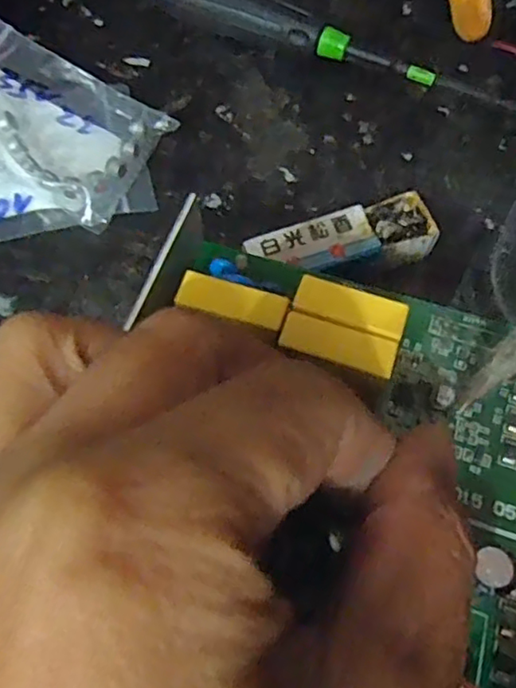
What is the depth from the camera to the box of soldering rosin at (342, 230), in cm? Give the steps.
Edges: (248, 254), (428, 208)
Physical size across the view ≈ 6.9 cm
Size in the image = √((428 - 248)² + (254 - 208)²) = 186 px
Focal length ≈ 610 px
Distance = focal length · physical size / size in the image = 610 · 6.9 / 186 = 22.6 cm
